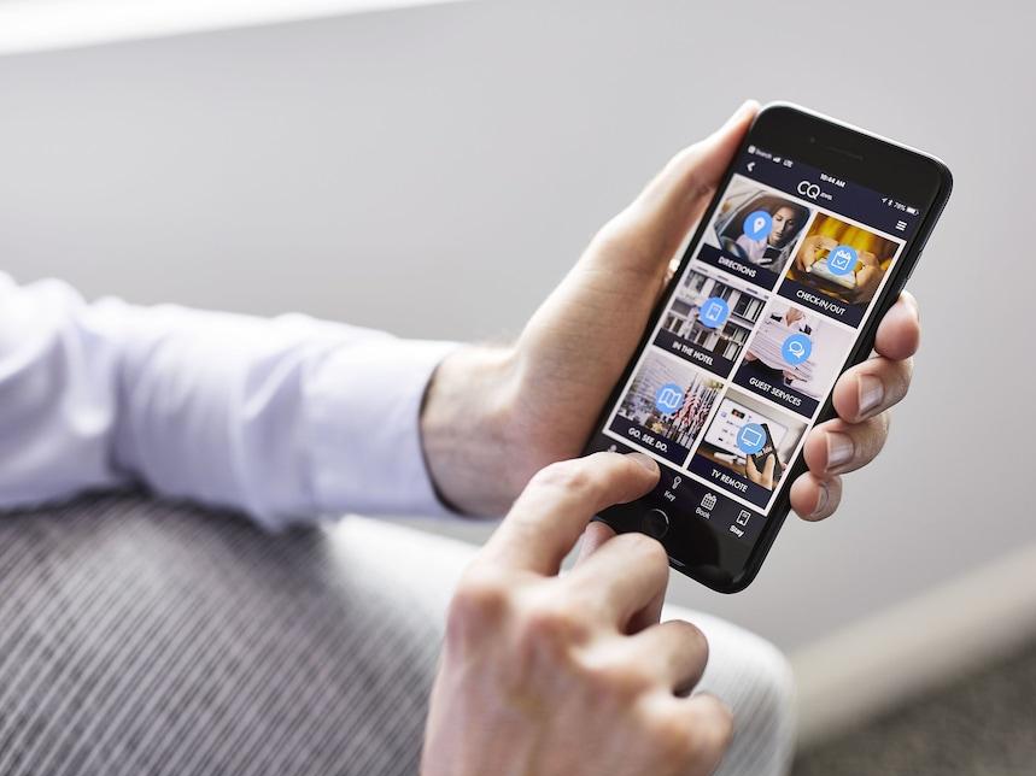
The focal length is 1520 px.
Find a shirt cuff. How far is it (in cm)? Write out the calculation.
Position in the image: (373, 428)
Edge pixels: (367, 513), (379, 337)
Apparent size = √((379 - 367)² + (513 - 337)²) = 176 px
True size ≈ 5.7 cm
Depth = focal length · true size / apparent size = 1520 · 5.7 / 176 = 49.2 cm
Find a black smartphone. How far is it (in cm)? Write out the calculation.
Position in the image: (766, 331)
Edge pixels: (672, 563), (856, 129)
Apparent size = √((856 - 672)² + (563 - 129)²) = 471 px
True size ≈ 13.5 cm
Depth = focal length · true size / apparent size = 1520 · 13.5 / 471 = 43.6 cm
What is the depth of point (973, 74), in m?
0.53
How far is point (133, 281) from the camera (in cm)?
58.4
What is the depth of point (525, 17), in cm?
52.8
